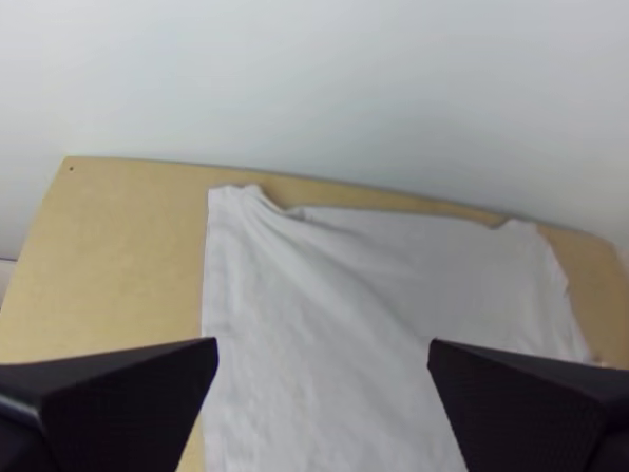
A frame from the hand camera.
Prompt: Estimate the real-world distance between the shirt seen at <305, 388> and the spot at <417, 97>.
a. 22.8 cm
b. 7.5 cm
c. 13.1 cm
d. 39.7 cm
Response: d

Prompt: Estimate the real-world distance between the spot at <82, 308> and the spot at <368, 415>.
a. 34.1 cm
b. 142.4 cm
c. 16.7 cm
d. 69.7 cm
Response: a

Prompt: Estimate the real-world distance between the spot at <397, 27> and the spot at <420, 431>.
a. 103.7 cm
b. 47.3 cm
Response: b

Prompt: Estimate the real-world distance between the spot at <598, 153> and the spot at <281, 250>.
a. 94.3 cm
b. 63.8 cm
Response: b

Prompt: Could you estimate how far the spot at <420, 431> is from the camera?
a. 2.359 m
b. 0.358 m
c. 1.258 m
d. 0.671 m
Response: b

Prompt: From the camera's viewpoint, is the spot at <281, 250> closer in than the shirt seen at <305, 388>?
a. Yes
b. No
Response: b

